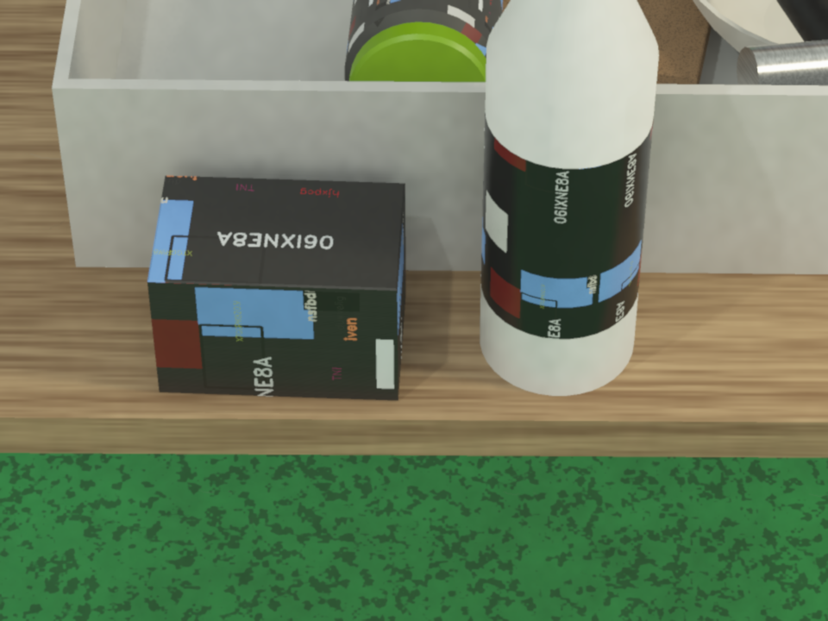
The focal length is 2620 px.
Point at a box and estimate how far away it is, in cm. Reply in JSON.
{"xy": [279, 287], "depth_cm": 120.7}
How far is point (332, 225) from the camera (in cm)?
123.4
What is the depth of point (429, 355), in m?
1.282
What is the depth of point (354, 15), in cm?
132.2
